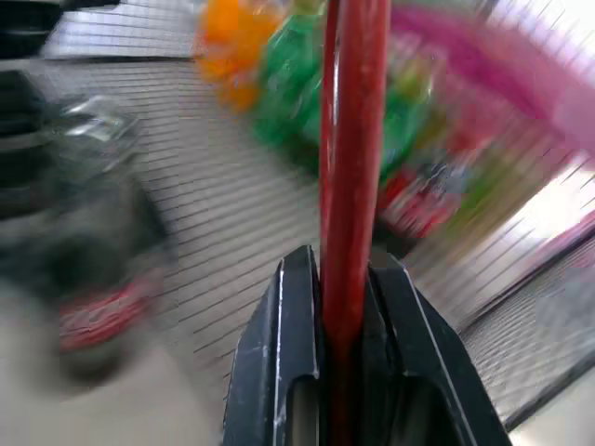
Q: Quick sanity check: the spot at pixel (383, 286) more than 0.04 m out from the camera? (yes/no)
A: yes
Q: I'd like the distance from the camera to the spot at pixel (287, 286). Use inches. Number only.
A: 2.9
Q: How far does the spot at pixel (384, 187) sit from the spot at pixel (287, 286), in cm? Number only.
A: 28.0
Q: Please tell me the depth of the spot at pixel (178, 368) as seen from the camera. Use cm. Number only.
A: 25.3
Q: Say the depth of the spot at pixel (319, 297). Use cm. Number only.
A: 7.1
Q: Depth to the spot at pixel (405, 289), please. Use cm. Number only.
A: 7.1
